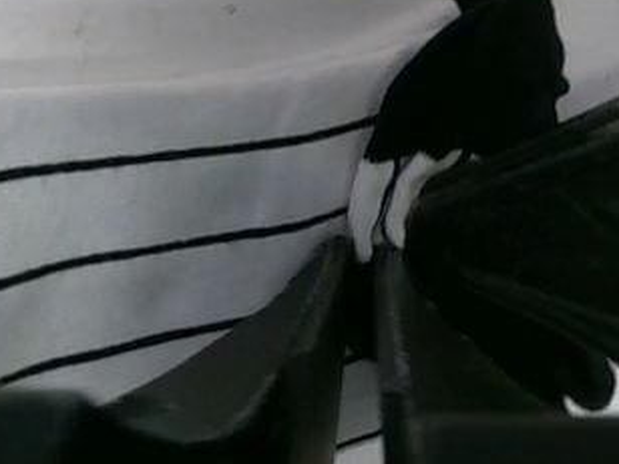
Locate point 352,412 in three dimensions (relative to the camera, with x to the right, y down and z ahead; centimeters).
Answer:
(0.9, 3.7, 16.6)

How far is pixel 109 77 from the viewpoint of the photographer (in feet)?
0.431

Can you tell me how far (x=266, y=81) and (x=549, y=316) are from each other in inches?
2.48

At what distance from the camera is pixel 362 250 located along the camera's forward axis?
0.507 ft

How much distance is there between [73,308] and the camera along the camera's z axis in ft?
0.447

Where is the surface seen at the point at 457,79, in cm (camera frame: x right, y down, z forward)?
(2.9, -2.9, 14.8)

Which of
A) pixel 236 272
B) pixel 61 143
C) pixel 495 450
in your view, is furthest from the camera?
pixel 236 272

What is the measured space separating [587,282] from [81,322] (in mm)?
84

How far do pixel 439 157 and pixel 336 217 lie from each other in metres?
0.023

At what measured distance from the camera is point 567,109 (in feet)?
0.554

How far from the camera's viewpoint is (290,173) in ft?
0.475

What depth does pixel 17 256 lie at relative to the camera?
129 millimetres

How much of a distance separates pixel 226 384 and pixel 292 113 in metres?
0.067

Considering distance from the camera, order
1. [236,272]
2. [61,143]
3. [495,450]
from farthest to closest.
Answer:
[236,272]
[61,143]
[495,450]

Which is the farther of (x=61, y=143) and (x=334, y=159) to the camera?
(x=334, y=159)

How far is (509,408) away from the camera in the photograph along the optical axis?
7.5 cm

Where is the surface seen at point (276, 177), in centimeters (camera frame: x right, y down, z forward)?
(-0.6, -1.0, 14.4)

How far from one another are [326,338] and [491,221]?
0.109 ft

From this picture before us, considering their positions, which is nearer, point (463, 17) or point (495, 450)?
point (495, 450)

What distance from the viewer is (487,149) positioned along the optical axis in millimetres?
155

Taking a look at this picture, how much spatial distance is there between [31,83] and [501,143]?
88 millimetres

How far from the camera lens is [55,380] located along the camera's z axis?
5.47 inches
